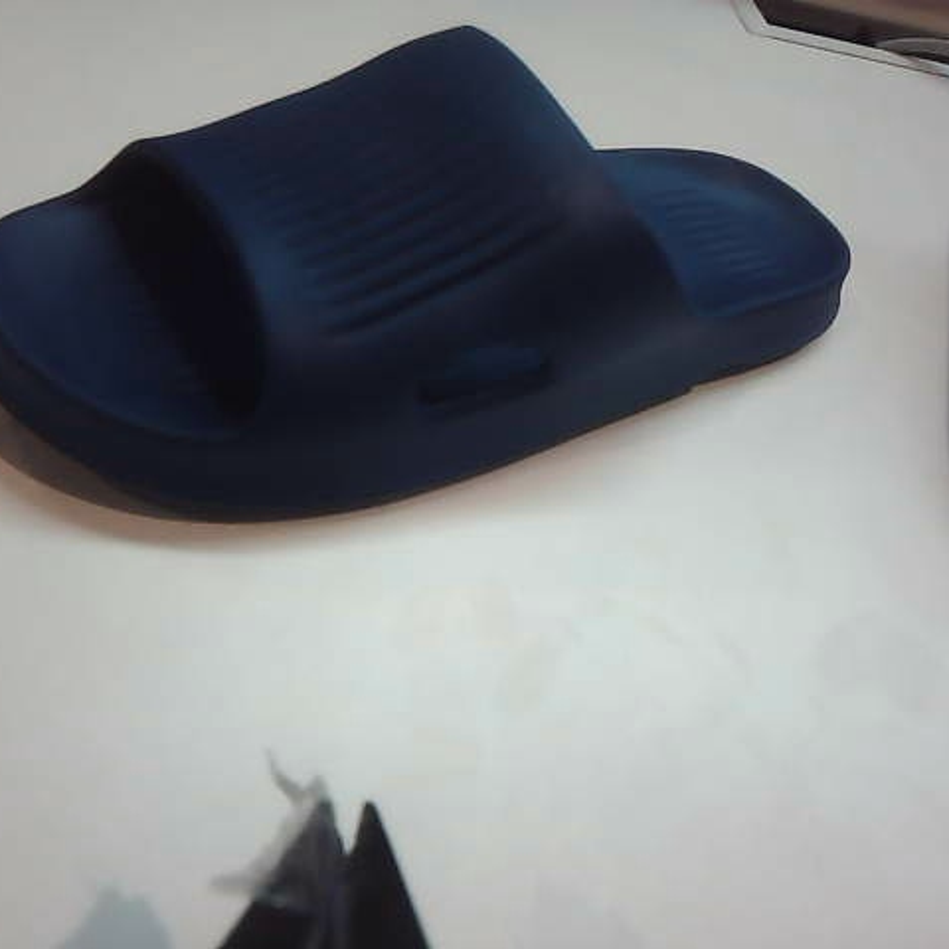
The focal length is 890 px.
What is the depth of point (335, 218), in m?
0.204
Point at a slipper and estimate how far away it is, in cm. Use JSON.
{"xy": [370, 287], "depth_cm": 20.0}
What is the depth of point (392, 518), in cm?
22.4
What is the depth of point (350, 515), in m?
0.223
